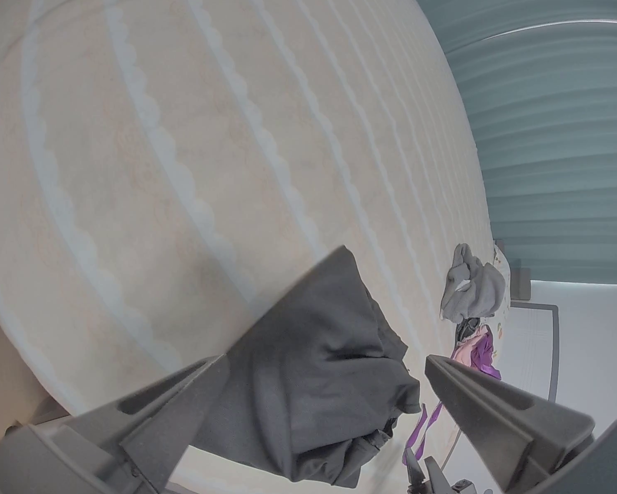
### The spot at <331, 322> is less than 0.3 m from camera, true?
Yes.

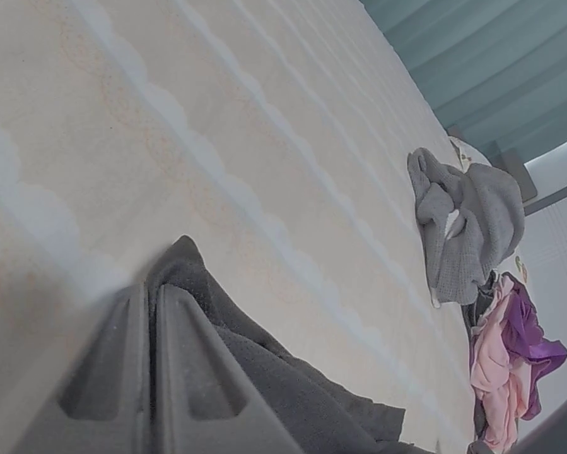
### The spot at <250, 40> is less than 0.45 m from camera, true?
Yes.

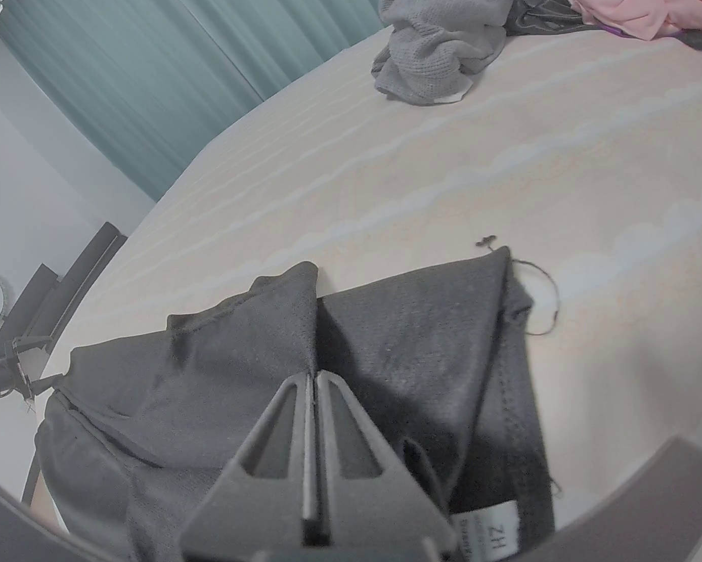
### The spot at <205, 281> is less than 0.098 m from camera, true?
No.

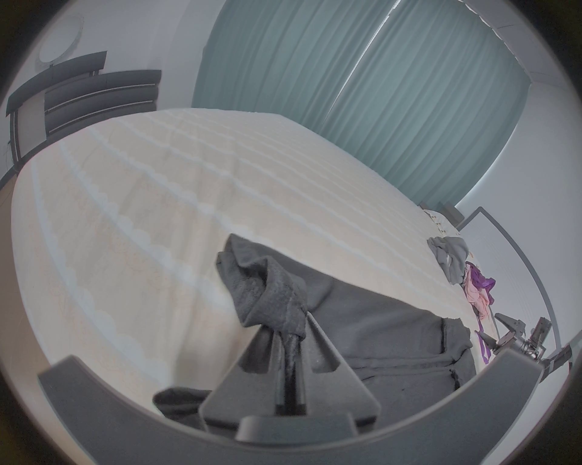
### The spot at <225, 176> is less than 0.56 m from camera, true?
Yes.

